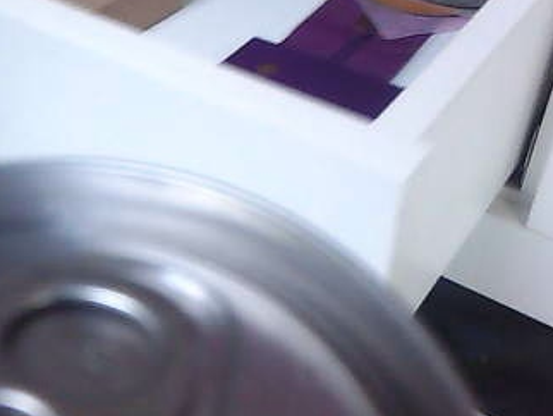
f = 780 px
pixel [502, 281] camera distance ... 21.0 inches
pixel [399, 45] camera depth ... 20.3 inches
pixel [297, 40] depth ... 20.6 inches
estimated depth of pixel [521, 389] ... 23.1 inches
which nearer pixel [455, 61] vs pixel [510, 255] ... pixel [455, 61]
estimated depth of pixel [340, 90] ... 19.1 inches
